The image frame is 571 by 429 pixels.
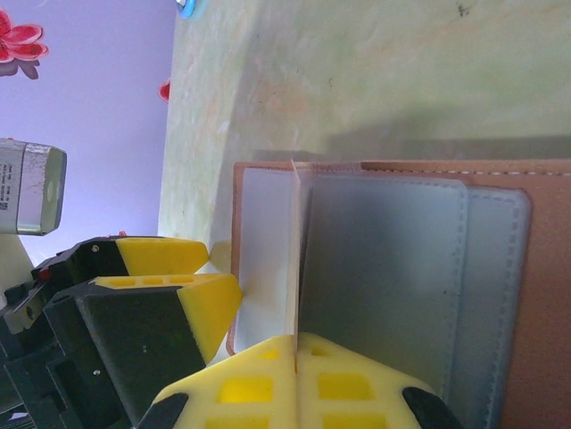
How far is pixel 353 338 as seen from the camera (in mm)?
101

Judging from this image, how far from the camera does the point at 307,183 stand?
0.412 ft

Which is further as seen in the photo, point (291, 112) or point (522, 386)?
point (291, 112)

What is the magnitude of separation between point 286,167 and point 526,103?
8.9cm

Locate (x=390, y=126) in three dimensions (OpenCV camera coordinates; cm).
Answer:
(2.9, -2.5, 9.7)

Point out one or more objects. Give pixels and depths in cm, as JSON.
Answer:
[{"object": "holder", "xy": [535, 295], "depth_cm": 5.8}]

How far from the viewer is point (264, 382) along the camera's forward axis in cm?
7.0

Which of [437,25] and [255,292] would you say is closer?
[437,25]

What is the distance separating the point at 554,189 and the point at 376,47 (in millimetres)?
68

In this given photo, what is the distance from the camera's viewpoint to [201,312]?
141mm

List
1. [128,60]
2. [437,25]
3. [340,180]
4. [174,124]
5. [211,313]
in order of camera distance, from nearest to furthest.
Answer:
[437,25] < [340,180] < [211,313] < [174,124] < [128,60]

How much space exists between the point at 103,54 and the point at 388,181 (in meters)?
0.572

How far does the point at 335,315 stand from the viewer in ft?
0.357

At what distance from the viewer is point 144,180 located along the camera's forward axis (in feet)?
1.933

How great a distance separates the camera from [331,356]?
0.077m

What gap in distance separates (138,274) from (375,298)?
0.176 metres

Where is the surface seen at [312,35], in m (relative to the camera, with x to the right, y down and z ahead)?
(0.010, -0.072, 0.138)

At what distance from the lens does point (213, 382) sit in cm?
6.8
